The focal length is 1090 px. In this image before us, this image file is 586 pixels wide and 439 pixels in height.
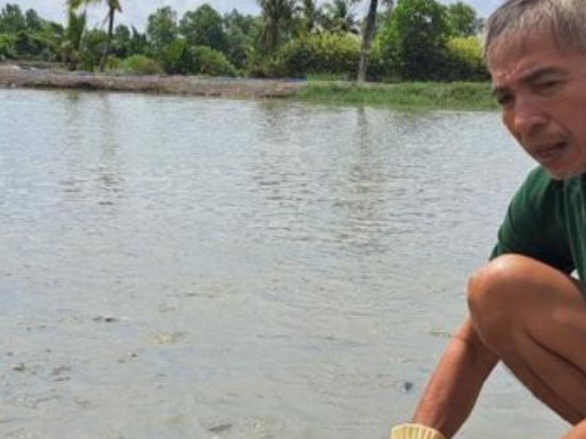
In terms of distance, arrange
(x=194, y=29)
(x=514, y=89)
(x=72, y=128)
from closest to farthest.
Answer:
1. (x=514, y=89)
2. (x=72, y=128)
3. (x=194, y=29)

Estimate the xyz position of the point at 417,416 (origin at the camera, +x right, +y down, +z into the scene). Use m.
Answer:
(0.26, 0.41, 2.34)

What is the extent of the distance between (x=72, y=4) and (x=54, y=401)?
44.2 m

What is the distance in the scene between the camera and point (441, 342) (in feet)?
16.5

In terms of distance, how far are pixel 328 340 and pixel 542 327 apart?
8.42 feet

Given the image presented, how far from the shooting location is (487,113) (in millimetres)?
30457

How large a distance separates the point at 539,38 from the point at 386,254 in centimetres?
532

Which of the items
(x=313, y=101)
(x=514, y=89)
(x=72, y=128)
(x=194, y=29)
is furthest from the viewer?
(x=194, y=29)

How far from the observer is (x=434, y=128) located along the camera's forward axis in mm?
22089

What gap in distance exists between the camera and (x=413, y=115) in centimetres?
2775

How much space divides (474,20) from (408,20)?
16.3 m

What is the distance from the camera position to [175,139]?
659 inches

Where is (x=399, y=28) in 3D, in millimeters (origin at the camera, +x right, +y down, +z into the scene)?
(4209, -7585, 42918)

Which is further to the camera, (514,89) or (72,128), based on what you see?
(72,128)

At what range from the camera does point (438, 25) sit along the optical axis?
43.6 meters

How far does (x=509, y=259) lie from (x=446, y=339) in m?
2.77

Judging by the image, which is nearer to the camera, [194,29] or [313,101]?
[313,101]

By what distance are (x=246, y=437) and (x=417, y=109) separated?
2850cm

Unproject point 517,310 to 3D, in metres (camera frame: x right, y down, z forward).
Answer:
(0.49, 0.19, 2.40)

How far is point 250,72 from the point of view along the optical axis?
156 ft

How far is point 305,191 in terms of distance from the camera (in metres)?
10.5

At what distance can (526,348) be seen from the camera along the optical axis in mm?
2453
